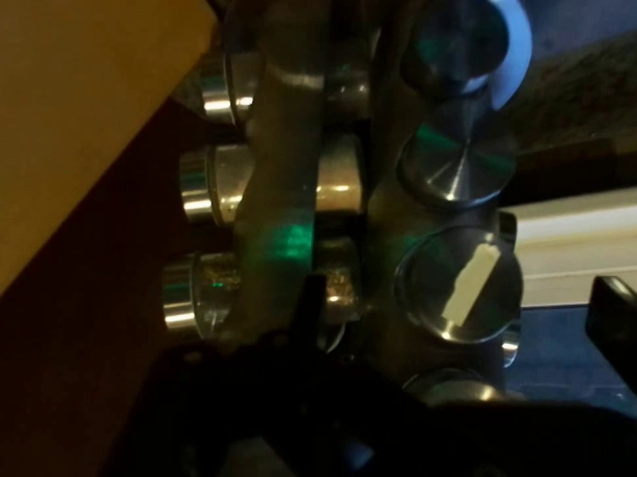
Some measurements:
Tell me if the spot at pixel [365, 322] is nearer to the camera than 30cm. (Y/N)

Y.

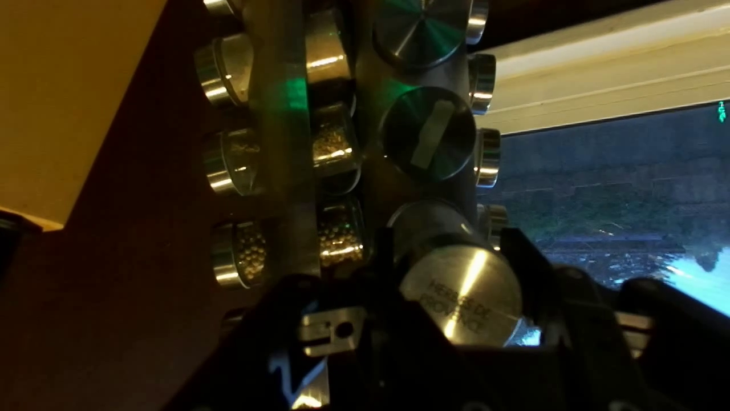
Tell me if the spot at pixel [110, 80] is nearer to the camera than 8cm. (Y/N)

N.

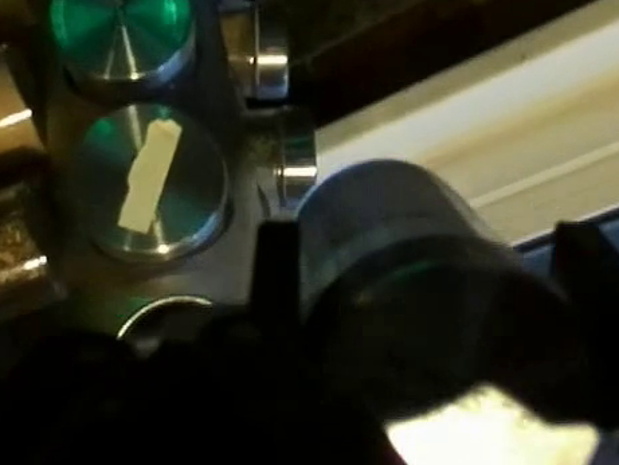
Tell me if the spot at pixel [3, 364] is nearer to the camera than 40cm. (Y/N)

Y.

